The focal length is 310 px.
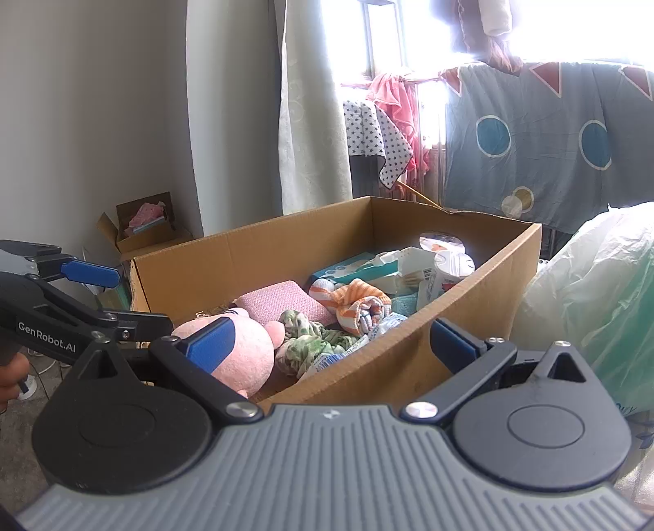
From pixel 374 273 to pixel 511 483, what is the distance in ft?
1.11

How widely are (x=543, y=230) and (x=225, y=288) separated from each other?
1.52 m

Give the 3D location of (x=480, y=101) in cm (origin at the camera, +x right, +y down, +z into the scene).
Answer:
(82.5, -87.0, 138.3)

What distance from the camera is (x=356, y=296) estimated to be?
13.20 inches

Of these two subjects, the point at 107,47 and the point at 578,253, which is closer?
the point at 578,253

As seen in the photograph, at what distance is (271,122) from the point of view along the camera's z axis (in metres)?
0.76

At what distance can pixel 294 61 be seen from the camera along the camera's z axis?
702 mm

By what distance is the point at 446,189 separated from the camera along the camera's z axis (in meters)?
1.73

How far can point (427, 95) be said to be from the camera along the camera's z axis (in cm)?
175.7

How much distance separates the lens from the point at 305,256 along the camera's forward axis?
1.560 feet

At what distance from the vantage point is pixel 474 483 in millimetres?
42

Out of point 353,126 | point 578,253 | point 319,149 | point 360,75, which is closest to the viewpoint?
point 578,253

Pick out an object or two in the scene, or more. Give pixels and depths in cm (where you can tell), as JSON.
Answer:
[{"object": "pink knitted cloth", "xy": [282, 304]}, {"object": "open cardboard box", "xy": [254, 253], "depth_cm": 42.6}, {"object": "green patterned cloth", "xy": [311, 339], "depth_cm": 26.7}, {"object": "small carton", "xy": [143, 229]}, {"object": "pink plush toy", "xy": [245, 351]}, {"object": "full plastic bag", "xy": [593, 294], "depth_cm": 15.3}]

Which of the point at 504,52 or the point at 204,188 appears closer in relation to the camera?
the point at 204,188

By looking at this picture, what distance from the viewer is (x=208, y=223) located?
67.0cm

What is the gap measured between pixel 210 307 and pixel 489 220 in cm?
39.4

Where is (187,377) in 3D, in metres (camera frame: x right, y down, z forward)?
(-0.041, 0.034, 0.076)

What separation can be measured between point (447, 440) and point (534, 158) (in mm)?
1628
